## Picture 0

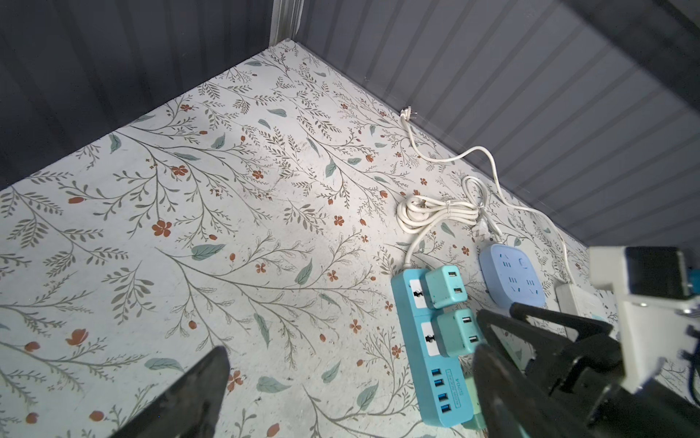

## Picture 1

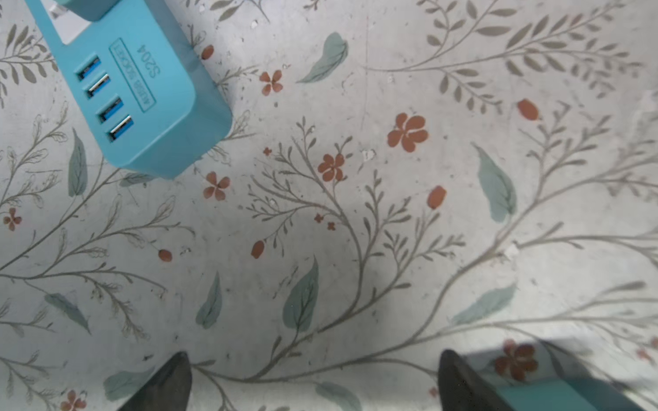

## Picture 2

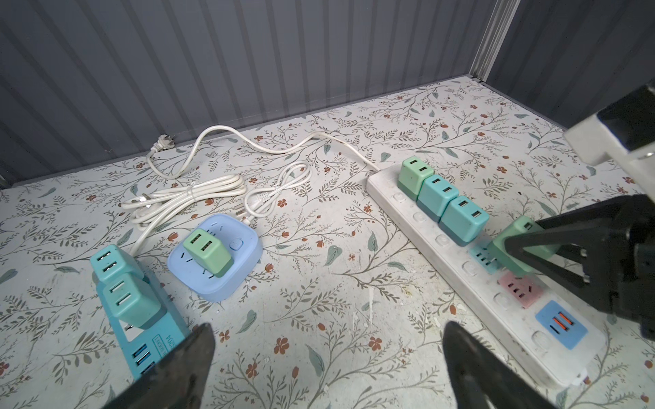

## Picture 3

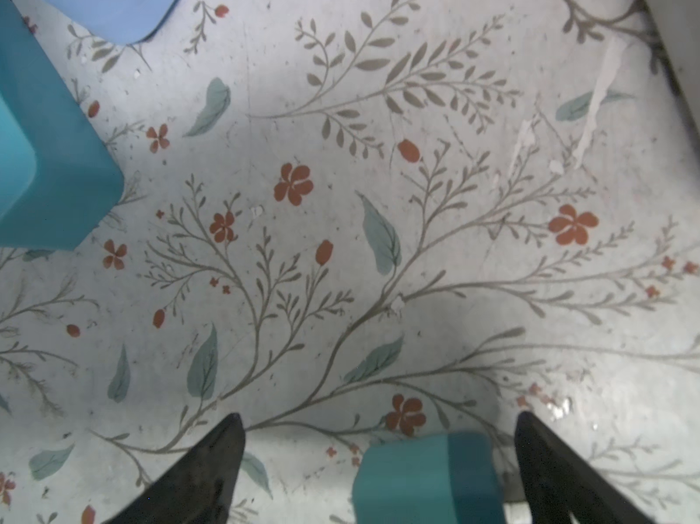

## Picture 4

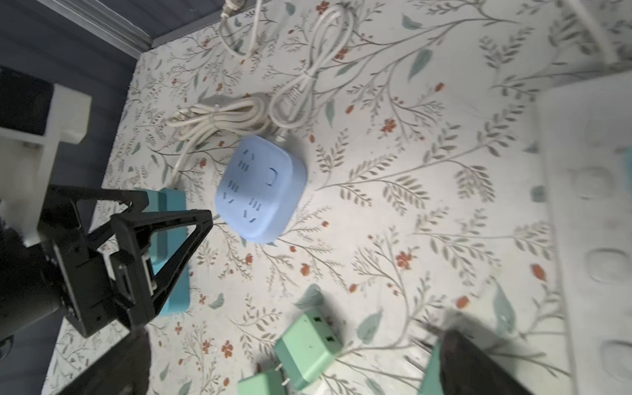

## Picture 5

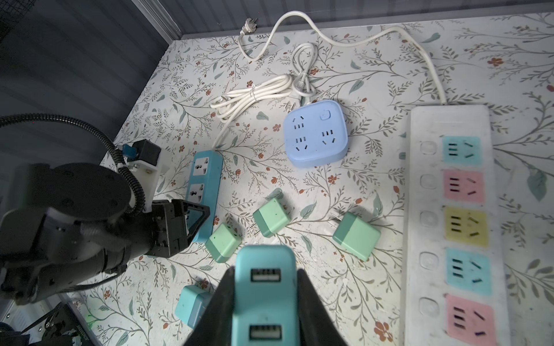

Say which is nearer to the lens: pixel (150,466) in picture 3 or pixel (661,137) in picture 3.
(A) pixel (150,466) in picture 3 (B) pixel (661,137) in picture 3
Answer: (B) pixel (661,137) in picture 3
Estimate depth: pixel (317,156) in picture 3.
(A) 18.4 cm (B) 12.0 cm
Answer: (B) 12.0 cm
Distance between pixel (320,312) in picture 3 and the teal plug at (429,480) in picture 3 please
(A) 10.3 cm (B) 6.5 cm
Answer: (B) 6.5 cm
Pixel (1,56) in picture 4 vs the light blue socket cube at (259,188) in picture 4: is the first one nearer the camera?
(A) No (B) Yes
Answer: (A) No
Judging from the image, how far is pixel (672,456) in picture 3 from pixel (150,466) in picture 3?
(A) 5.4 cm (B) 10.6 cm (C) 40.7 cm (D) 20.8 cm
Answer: (D) 20.8 cm
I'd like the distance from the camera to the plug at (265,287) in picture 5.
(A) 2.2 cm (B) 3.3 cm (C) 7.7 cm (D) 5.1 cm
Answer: (C) 7.7 cm
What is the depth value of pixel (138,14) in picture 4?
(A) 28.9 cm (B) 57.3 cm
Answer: (B) 57.3 cm
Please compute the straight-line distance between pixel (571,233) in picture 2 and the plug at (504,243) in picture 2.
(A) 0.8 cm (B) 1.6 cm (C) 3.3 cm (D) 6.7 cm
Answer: (D) 6.7 cm
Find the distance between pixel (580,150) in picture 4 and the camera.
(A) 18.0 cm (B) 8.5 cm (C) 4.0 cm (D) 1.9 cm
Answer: (A) 18.0 cm
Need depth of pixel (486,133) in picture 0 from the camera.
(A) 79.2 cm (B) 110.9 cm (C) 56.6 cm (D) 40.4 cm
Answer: (C) 56.6 cm
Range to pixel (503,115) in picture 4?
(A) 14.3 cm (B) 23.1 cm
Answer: (B) 23.1 cm
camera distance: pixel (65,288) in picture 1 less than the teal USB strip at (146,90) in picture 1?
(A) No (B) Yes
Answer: (A) No
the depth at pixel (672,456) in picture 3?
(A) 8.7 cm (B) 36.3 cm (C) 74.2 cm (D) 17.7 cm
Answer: (A) 8.7 cm
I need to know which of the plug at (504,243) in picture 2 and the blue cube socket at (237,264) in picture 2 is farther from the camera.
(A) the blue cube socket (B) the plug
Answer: (A) the blue cube socket
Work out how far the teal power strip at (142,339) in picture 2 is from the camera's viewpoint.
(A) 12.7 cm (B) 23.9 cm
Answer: (B) 23.9 cm
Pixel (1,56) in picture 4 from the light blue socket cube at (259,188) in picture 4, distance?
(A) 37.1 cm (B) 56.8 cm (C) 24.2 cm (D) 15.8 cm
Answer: (B) 56.8 cm
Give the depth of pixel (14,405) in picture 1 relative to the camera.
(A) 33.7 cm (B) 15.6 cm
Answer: (B) 15.6 cm
